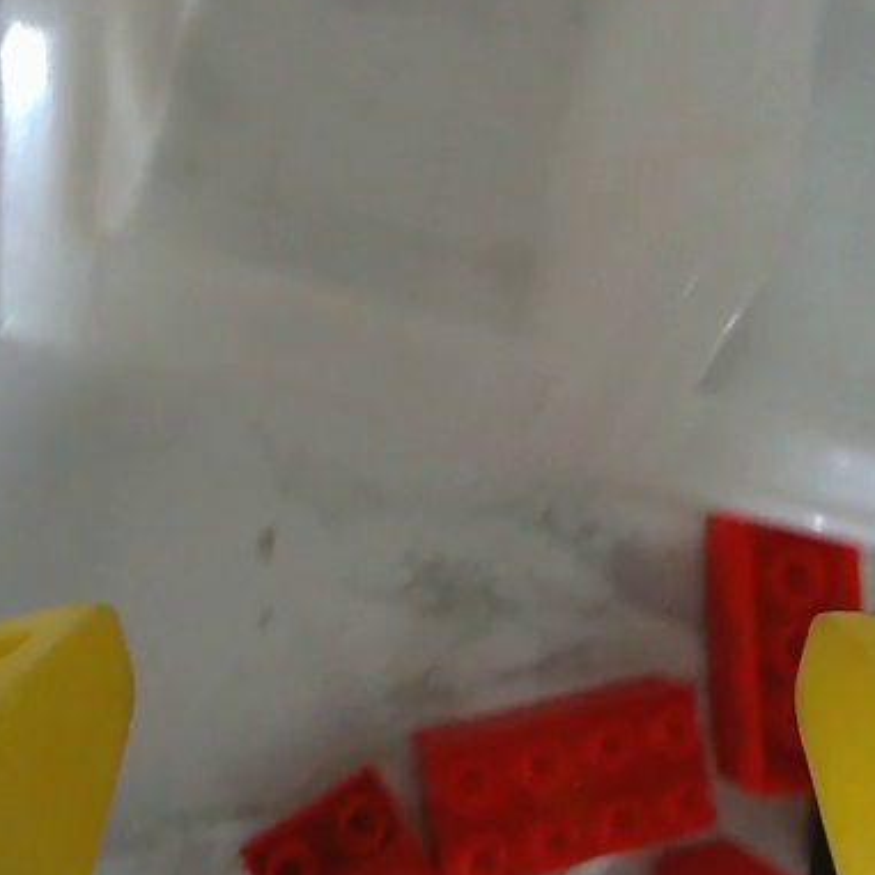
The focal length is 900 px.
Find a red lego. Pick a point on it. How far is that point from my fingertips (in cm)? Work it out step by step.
Where the fingertips would meet: at (465, 655), depth ≈ 9.5 cm
Red lego: at (547, 786), depth ≈ 19.0 cm
Forward = object depth − fingertip depth = 19.0 − 9.5 = 9.5 cm
Right of the fingertips ≈ 1.8 cm
Down from the fingertips ≈ 5.8 cm
Distance = √(forward² + right² + down²) = √(9.5² + 1.8² + 5.8²) = 11.3 cm
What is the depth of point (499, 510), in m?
0.221
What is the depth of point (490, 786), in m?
0.187
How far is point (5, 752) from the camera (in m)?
0.072
